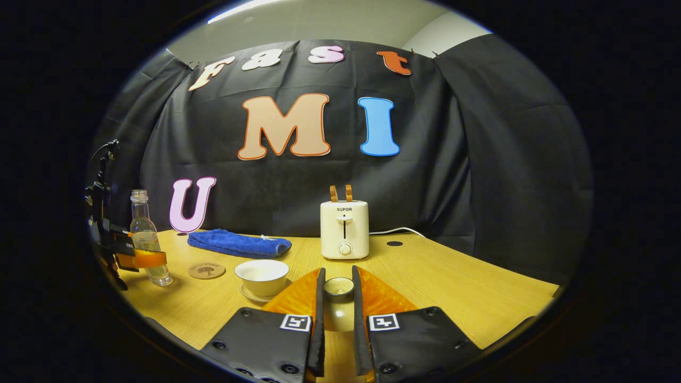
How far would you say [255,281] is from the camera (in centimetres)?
19.4

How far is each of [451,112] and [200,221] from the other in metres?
1.317

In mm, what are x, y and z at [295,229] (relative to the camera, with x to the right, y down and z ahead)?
(-197, 161, 696)

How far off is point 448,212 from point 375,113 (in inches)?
23.21

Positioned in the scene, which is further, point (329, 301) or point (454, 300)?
point (454, 300)

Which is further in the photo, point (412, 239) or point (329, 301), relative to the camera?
point (412, 239)

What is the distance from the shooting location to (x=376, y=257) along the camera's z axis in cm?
44.4

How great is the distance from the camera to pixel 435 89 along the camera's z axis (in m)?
0.653

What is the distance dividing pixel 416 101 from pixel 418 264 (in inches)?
32.59

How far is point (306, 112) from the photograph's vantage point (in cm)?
64.3

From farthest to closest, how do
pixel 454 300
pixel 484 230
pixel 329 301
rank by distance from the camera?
pixel 484 230, pixel 454 300, pixel 329 301

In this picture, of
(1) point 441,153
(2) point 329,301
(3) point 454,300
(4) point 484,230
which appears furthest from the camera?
(1) point 441,153

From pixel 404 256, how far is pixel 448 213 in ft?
1.223

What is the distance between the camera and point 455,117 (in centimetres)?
62.2

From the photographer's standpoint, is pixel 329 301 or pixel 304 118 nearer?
pixel 329 301

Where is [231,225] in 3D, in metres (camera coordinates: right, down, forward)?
(-0.495, 0.151, 0.651)

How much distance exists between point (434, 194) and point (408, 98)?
0.562m

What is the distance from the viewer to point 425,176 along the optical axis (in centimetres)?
65.2

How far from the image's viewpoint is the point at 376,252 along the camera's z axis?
486 mm

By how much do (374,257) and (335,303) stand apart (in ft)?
1.284

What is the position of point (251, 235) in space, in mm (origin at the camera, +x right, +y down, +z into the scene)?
(-395, 198, 661)

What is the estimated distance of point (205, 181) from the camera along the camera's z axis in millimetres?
594

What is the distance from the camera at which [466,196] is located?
0.599 m
